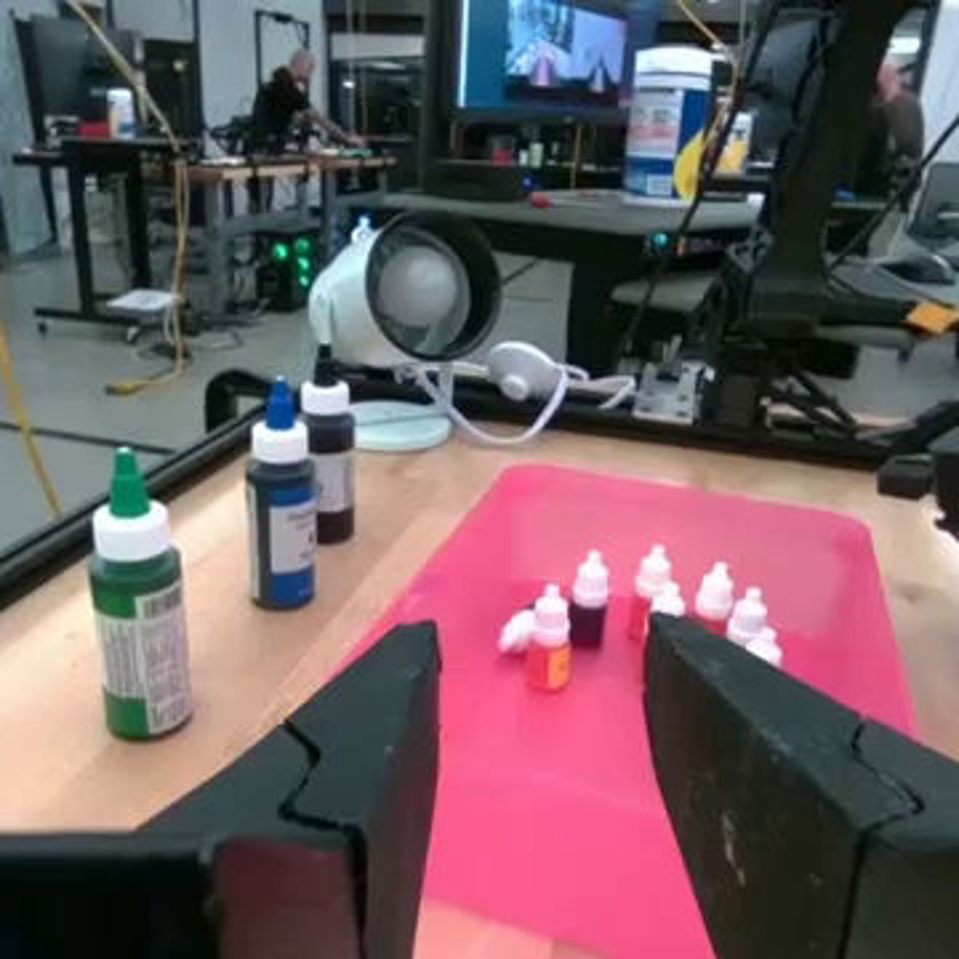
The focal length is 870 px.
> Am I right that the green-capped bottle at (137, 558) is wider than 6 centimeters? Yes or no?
No.
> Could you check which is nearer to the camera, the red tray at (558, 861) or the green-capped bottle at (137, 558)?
The red tray is closer.
